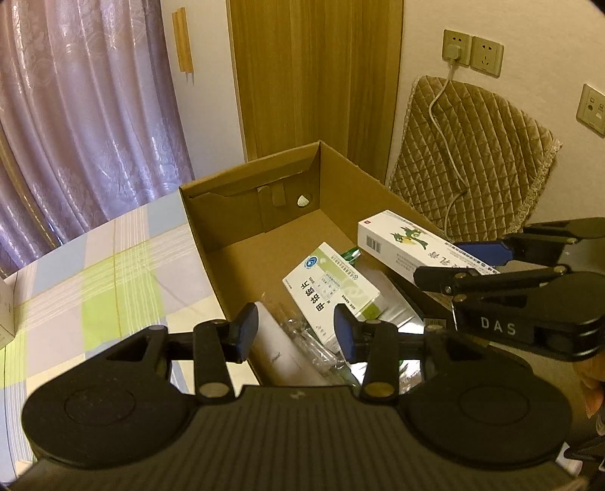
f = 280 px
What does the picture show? A black gripper is in front of an open cardboard box holding small packages, while another gripper marked DAS holds a white box above it.
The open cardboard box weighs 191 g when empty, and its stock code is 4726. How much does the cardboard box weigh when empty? 191 g
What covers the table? A pastel plaid tablecloth
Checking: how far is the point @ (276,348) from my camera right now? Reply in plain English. Roughly 252 mm from the viewpoint.
